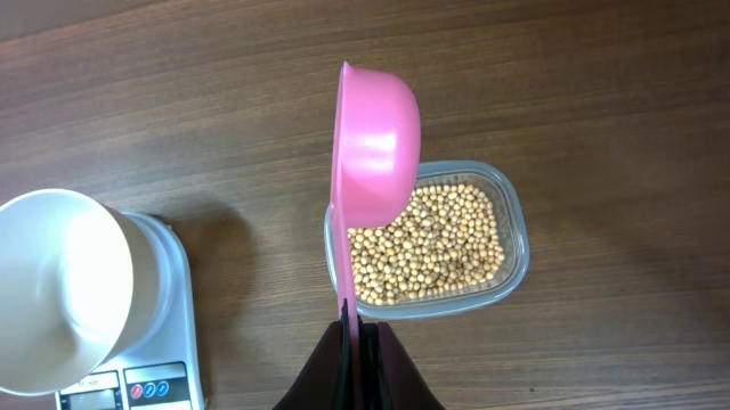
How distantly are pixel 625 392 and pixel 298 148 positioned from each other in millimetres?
386

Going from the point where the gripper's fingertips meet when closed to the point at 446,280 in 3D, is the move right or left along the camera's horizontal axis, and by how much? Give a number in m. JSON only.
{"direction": "right", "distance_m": 0.074}

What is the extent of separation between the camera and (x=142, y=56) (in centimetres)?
44.6

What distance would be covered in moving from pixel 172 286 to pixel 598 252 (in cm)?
41.0

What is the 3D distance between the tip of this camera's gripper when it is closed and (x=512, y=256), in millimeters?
235

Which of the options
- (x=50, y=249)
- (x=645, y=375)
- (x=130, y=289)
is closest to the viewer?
(x=130, y=289)

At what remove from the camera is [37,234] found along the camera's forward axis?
1.123 feet

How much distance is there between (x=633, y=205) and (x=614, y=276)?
0.070 m

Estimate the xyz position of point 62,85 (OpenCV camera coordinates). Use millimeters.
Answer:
(-371, -147, 455)

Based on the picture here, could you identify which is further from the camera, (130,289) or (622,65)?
(622,65)

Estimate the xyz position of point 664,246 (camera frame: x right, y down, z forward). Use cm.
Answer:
(28.0, 3.9, 33.8)

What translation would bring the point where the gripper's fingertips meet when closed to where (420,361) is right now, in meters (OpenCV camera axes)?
(0.056, 0.115, 0.256)

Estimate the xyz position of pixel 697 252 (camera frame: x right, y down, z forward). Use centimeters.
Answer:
(30.7, 4.4, 33.4)

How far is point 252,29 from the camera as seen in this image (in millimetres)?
431

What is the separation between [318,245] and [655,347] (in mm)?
322

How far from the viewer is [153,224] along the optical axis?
1.257 feet

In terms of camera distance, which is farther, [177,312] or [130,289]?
[177,312]

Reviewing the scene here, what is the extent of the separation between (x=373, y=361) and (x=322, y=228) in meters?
0.310

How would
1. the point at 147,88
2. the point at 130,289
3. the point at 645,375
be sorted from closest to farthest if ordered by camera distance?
the point at 130,289
the point at 645,375
the point at 147,88

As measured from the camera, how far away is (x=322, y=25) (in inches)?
16.54

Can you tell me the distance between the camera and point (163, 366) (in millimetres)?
361

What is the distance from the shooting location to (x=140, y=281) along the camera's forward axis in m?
0.305

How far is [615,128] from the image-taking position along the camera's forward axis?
1.183 feet

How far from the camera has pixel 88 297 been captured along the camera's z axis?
0.364 metres

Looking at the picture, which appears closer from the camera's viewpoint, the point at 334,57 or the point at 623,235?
the point at 623,235

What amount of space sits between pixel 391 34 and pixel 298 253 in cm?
25.9

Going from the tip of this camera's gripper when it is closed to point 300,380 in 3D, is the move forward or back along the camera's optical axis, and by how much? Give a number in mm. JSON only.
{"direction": "back", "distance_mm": 31}
